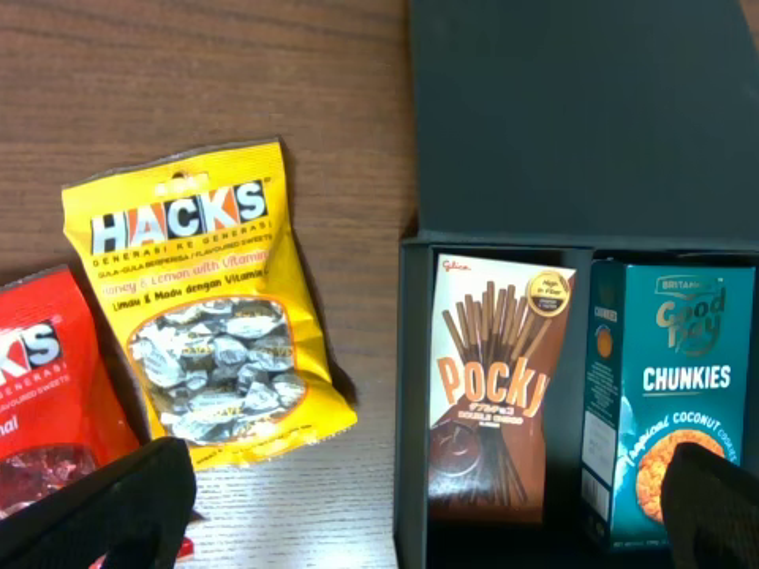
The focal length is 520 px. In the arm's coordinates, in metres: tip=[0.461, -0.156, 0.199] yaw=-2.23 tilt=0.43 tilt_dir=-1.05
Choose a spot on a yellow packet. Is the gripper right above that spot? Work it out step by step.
Yellow packet: pixel (179, 236)
Where the gripper would land: (359, 322)
Offset right in the image ≈ -0.092 m
Offset up in the image ≈ 0.047 m
Image right, in the arm's axes = (cos(yaw), sin(yaw)) = (cos(-2.23), sin(-2.23)) = (-0.612, -0.790)
Image up, in the arm's axes = (-sin(yaw), cos(yaw)) = (0.790, -0.612)
Move = offset right · image right + offset up · image up = -0.092 · (-0.612, -0.790) + 0.047 · (0.790, -0.612) = (0.093, 0.044) m
Goal = tip + move = (0.461, -0.156) + (0.093, 0.044) = (0.554, -0.112) m
Length of the move = √(0.093² + 0.044²) = 0.103 m
Lined up (within 0.02 m)? 0.103 ≥ 0.02, so no
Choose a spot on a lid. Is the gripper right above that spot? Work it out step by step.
Lid: pixel (604, 139)
Where the gripper would land: (359, 322)
Offset right in the image ≈ 0.113 m
Offset up in the image ≈ 0.095 m
Image right, in the arm's axes = (cos(yaw), sin(yaw)) = (cos(-2.23), sin(-2.23)) = (-0.612, -0.790)
Image up, in the arm's axes = (-sin(yaw), cos(yaw)) = (0.790, -0.612)
Move = offset right · image right + offset up · image up = 0.113 · (-0.612, -0.790) + 0.095 · (0.790, -0.612) = (0.006, -0.147) m
Goal = tip + move = (0.461, -0.156) + (0.006, -0.147) = (0.467, -0.303) m
Length of the move = √(0.006² + (-0.147)²) = 0.147 m
Lined up (within 0.02 m)? 0.147 ≥ 0.02, so no
